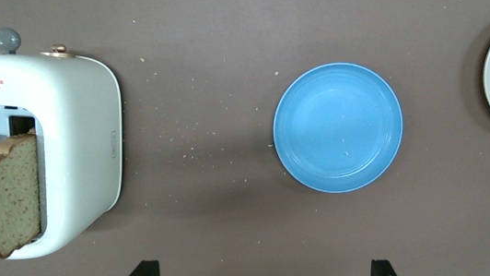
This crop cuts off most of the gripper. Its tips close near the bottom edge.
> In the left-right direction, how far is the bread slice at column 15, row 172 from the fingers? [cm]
25.6 centimetres left
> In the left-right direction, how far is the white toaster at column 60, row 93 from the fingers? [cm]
23.0 centimetres left
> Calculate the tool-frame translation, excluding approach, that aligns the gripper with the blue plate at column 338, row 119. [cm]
8.5 centimetres right; 4.8 centimetres up
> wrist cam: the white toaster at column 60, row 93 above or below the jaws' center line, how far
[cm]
8.4 centimetres up
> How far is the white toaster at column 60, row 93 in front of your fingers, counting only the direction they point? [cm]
21.3 centimetres
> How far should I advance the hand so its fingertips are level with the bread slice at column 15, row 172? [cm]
18.0 centimetres
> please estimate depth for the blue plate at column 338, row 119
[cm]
55.5 centimetres
